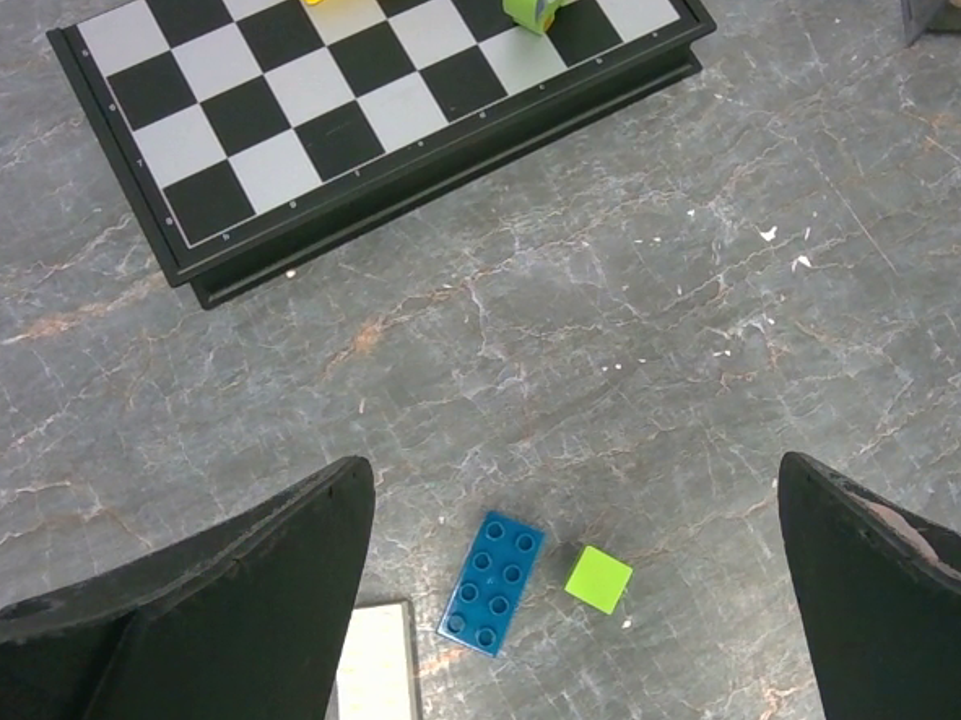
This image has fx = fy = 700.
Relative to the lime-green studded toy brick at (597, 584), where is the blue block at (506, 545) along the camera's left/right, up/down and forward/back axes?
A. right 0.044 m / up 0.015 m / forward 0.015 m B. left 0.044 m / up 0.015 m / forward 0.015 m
B
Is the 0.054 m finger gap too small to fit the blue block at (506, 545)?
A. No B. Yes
A
